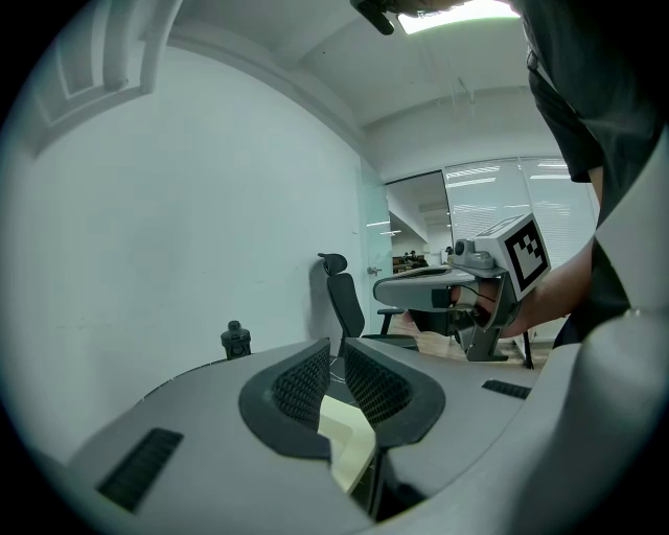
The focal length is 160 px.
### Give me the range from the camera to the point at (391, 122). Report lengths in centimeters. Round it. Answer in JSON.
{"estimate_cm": 211}

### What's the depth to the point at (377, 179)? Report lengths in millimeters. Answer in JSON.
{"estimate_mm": 2397}

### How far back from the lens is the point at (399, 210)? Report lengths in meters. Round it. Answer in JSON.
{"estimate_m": 2.96}

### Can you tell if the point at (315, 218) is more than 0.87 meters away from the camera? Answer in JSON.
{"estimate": true}

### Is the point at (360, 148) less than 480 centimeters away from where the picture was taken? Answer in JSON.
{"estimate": true}

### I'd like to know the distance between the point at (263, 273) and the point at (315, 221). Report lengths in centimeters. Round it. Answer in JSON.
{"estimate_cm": 61}

